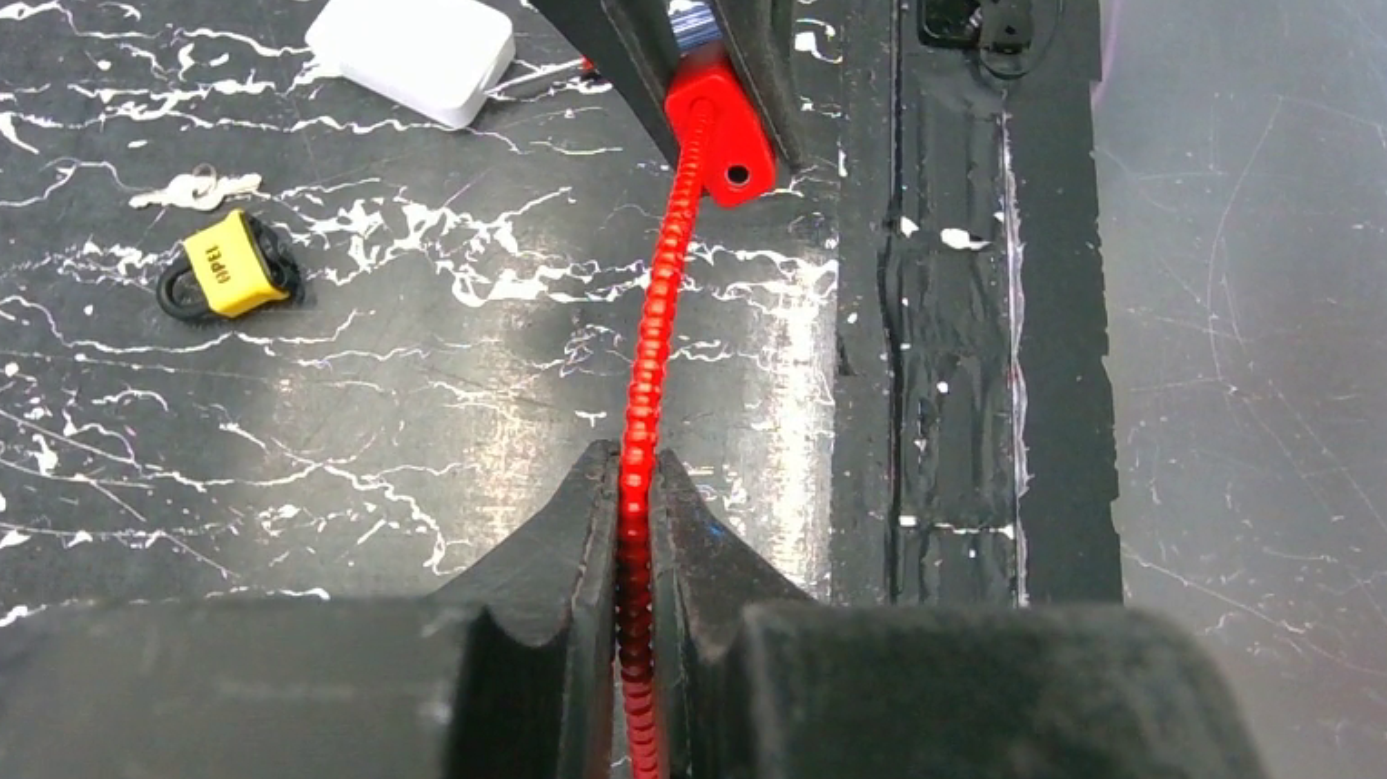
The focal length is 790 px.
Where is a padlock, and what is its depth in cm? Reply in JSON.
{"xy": [238, 264], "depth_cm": 40.7}
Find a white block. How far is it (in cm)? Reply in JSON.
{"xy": [411, 37], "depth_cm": 45.1}
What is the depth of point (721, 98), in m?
0.186
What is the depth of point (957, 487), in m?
0.422
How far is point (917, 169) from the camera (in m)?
0.470
